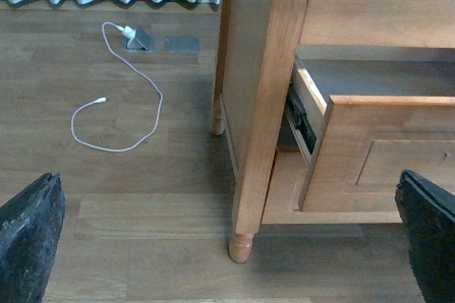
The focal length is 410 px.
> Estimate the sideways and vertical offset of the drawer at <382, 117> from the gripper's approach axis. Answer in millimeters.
right: 174 / down: 124
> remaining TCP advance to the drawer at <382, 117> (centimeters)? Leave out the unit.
24.1
